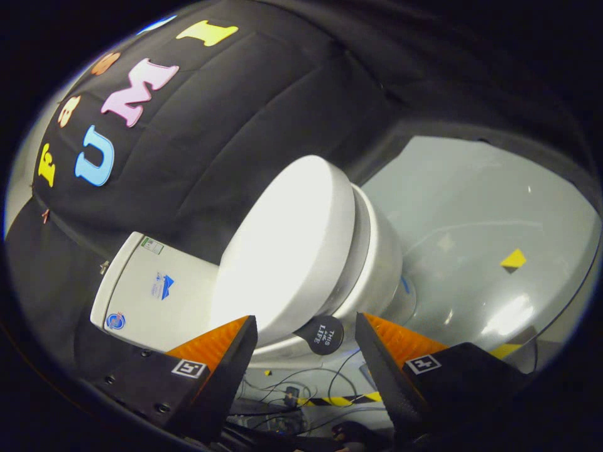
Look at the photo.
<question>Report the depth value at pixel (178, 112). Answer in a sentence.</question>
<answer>Pixel (178, 112) sits about 0.583 meters away.</answer>
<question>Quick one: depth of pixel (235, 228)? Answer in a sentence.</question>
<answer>I'd say 1.039 meters.</answer>
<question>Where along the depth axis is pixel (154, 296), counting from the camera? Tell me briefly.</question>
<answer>Around 0.370 meters.</answer>
